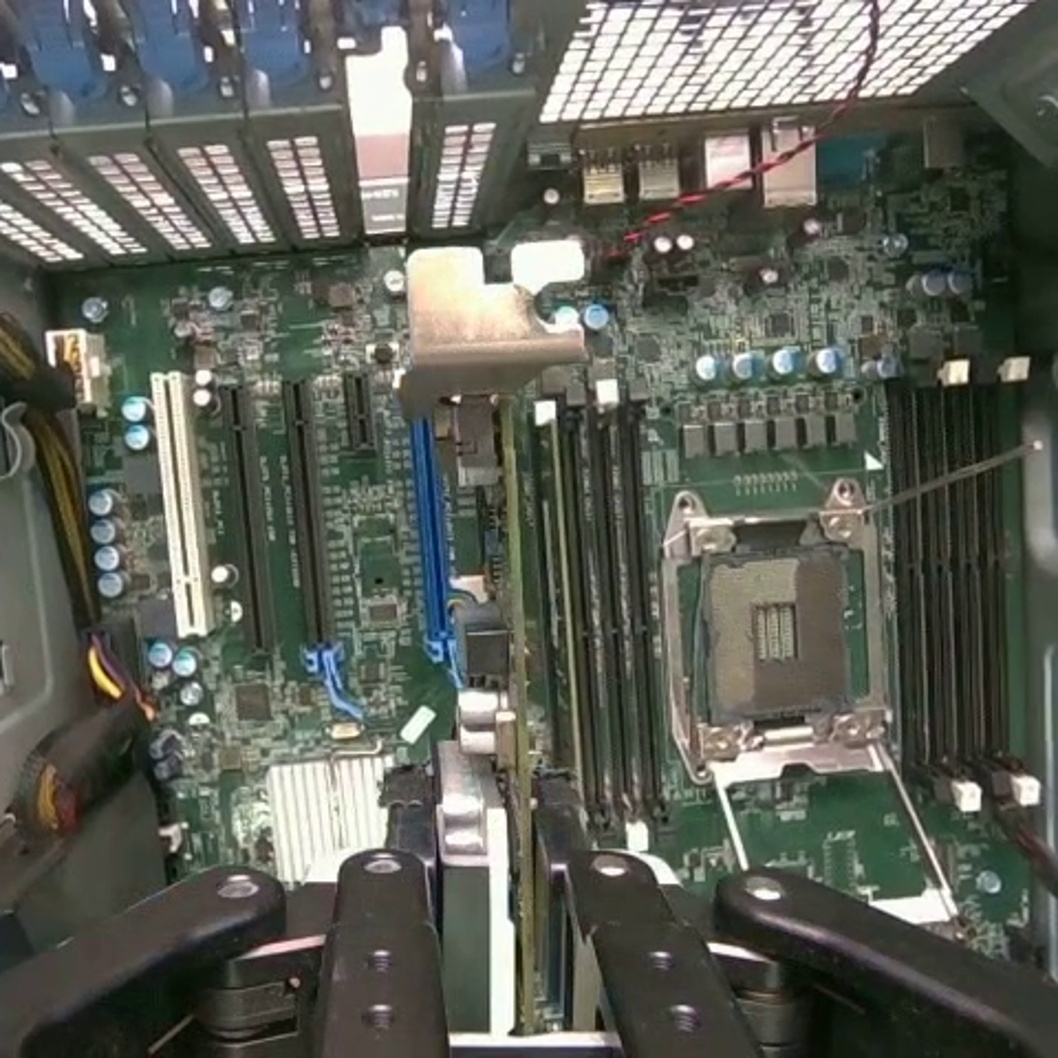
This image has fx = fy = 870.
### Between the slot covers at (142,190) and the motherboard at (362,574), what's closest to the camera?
slot covers

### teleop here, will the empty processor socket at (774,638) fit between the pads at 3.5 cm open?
no

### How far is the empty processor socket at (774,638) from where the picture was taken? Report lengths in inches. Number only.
12

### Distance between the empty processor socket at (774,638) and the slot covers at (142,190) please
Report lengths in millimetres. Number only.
243

